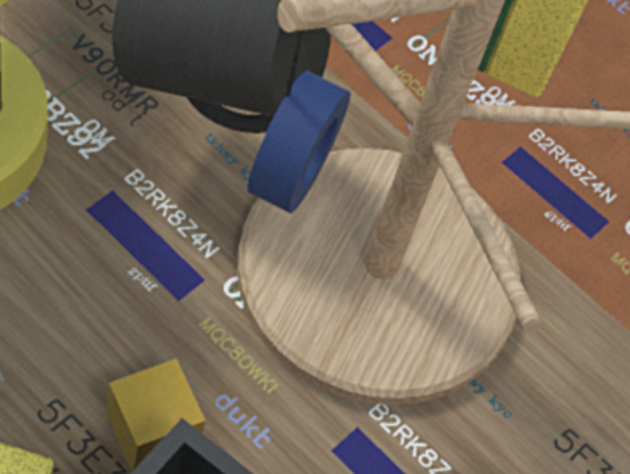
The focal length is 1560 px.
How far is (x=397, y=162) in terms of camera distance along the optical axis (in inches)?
33.27

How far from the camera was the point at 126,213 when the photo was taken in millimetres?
819

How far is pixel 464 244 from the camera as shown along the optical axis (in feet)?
2.705

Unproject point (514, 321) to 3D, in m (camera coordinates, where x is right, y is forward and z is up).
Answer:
(0.103, 0.808, -0.043)

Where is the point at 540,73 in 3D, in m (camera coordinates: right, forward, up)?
(0.116, 0.803, 0.084)

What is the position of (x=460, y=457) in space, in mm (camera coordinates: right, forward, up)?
(71, 776, -108)

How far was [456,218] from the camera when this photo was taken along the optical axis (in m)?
0.832

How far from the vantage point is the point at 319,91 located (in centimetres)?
61.6

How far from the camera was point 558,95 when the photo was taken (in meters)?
2.110

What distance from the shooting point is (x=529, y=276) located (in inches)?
32.95

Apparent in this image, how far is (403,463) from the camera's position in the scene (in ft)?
2.526

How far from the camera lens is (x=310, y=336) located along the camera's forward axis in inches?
30.80
